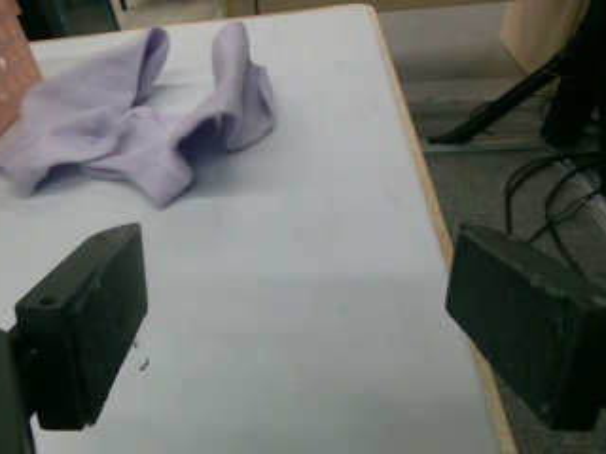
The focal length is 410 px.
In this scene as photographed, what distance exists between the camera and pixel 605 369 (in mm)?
69

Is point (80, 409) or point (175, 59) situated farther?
point (175, 59)

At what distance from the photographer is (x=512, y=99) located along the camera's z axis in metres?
1.248

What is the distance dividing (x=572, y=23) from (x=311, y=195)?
156.3 centimetres

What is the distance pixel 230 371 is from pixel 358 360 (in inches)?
1.73

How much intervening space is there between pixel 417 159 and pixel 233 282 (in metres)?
0.115

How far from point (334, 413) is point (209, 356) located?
4.7 centimetres

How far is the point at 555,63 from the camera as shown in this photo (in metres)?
1.159

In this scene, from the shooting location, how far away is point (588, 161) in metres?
1.215

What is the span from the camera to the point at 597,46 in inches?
42.82

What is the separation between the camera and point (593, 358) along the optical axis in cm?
6.9

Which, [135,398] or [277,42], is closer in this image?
[135,398]

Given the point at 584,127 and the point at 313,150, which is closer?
the point at 313,150

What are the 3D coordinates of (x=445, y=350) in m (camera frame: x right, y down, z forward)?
(0.047, 0.041, 0.141)

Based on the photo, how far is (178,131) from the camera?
0.645 ft

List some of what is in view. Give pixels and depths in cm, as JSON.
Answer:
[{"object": "crumpled lilac cloth", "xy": [148, 133], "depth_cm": 23.8}]

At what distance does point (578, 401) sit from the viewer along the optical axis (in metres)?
0.071

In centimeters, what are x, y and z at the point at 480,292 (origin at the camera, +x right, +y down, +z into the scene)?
(3.6, 1.3, 8.8)
